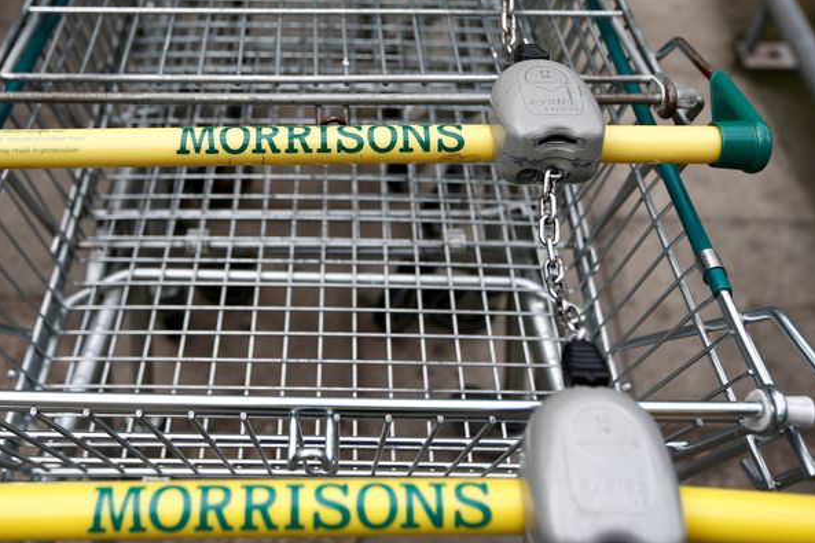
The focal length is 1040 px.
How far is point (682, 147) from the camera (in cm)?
64.4
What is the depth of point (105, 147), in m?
0.65
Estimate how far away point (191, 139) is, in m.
0.65
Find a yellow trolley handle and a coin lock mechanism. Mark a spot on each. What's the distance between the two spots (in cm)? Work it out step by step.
Yellow trolley handle: pixel (292, 140), depth ~ 64.9 cm
Coin lock mechanism: pixel (544, 123), depth ~ 62.4 cm
Difference across the image ~ 15.2 cm
Depth difference = 64.9 - 62.4 = 2.5 cm
Distance = sqrt(difference across the image**2 + depth difference**2) = sqrt(15.2**2 + 2.5**2) = 15.4 cm
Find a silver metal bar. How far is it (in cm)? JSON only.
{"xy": [278, 402], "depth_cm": 60.3}
